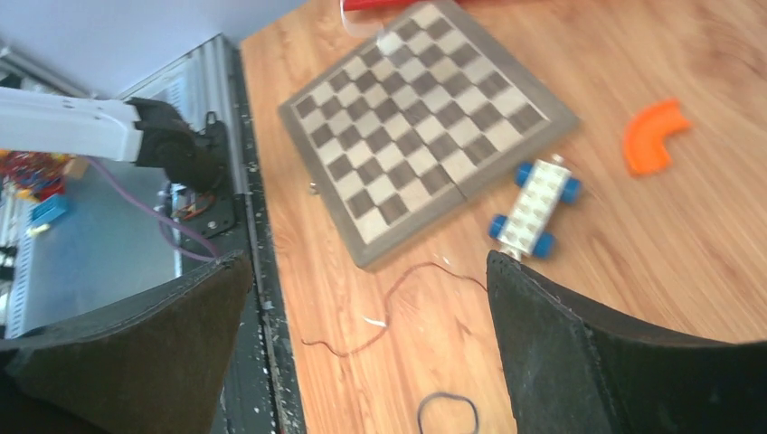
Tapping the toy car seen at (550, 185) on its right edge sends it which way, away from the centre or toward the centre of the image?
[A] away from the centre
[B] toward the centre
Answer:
B
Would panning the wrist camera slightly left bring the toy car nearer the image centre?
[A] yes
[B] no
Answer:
B
